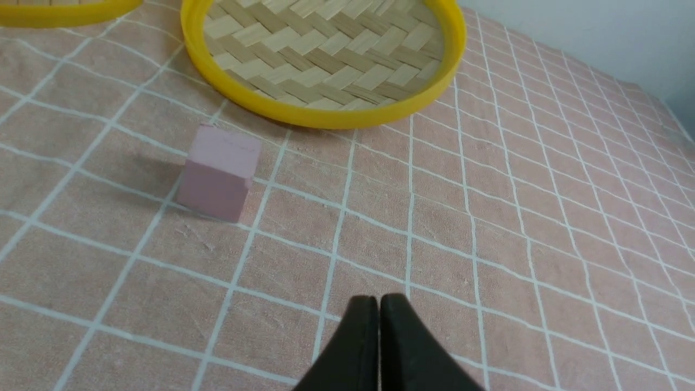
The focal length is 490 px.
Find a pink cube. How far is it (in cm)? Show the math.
Position in the image: (225, 151)
Edges: (207, 213), (230, 132)
Span in pixels = √((230 - 207)² + (213 - 132)²) = 84 px
Actual span ≈ 4.6 cm
Depth = focal length × actual span / span in pixels = 490 × 4.6 / 84 = 26.8 cm
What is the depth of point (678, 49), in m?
0.696
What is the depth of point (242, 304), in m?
0.241
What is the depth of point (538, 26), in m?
0.707
